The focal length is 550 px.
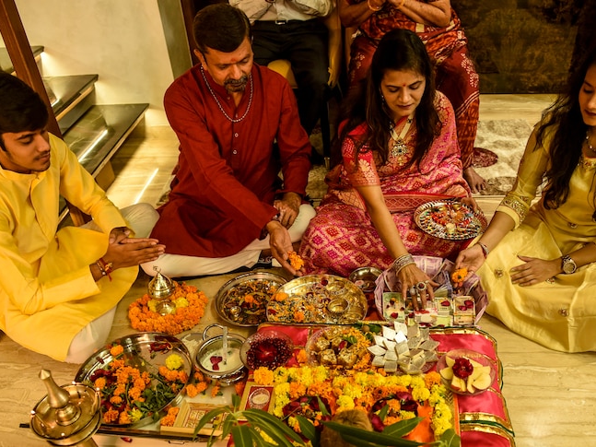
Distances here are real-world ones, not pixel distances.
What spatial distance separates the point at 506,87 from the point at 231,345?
364cm

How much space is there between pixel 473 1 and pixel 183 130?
292 cm

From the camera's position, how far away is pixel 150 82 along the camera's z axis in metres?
4.30

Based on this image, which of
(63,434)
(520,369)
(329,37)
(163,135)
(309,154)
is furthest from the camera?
(163,135)

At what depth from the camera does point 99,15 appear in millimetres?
4033

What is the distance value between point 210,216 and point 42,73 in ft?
7.39

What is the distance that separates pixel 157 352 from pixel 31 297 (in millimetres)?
551

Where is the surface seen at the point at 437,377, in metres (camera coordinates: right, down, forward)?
(0.47, 0.52, 1.83)

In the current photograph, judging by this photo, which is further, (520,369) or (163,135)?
(163,135)

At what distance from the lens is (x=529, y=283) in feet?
7.75

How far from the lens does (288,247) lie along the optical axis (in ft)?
8.86

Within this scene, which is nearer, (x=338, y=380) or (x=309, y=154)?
(x=338, y=380)

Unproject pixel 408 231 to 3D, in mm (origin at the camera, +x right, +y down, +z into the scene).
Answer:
(546, 41, 2684)

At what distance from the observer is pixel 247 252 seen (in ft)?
9.69

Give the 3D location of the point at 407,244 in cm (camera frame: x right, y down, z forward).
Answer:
(54, 10, 268)

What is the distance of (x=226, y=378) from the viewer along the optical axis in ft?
6.92

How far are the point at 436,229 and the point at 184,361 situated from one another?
1.28 metres

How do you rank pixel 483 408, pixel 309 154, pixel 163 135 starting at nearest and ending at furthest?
pixel 483 408 → pixel 309 154 → pixel 163 135

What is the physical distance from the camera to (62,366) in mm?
2532

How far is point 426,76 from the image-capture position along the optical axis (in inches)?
95.4

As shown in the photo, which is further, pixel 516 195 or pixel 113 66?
pixel 113 66

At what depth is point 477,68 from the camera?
4680 millimetres
